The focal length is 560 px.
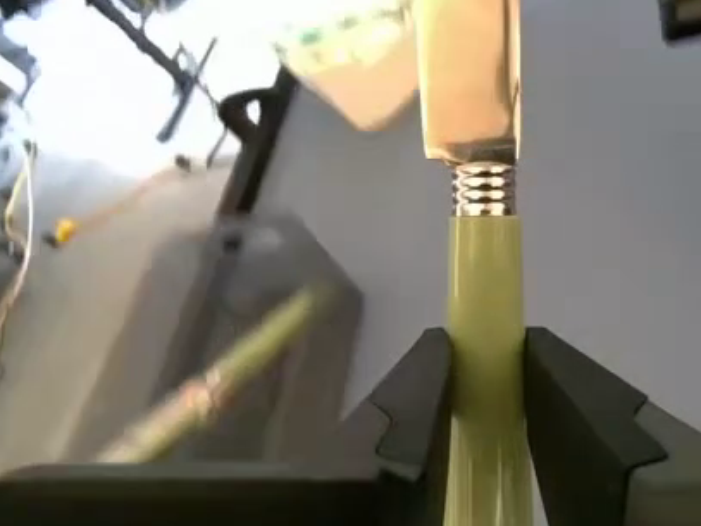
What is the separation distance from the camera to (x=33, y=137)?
4015mm

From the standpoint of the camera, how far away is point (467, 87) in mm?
89

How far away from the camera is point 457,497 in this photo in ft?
0.309

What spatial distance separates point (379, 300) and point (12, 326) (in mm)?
2843

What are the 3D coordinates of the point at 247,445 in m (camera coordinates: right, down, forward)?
(-0.064, 0.117, 0.371)

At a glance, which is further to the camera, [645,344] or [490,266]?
[645,344]

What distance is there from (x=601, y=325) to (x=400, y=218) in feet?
0.559

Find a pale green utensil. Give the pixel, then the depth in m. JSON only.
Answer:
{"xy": [221, 376], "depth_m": 0.364}

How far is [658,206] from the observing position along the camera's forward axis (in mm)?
288

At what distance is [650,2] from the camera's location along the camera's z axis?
364 mm

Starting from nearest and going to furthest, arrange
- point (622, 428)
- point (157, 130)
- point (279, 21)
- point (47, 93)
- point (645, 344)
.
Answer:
point (622, 428)
point (645, 344)
point (279, 21)
point (157, 130)
point (47, 93)

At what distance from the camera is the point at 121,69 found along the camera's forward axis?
366.7 centimetres

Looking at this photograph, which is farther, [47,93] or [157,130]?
[47,93]

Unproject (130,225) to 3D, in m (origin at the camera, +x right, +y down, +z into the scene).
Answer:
(-0.960, -0.169, 2.624)

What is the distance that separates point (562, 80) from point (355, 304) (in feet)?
0.702

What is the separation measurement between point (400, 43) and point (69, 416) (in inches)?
82.75

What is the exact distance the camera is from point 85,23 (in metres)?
3.756

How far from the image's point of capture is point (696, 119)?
0.300 m
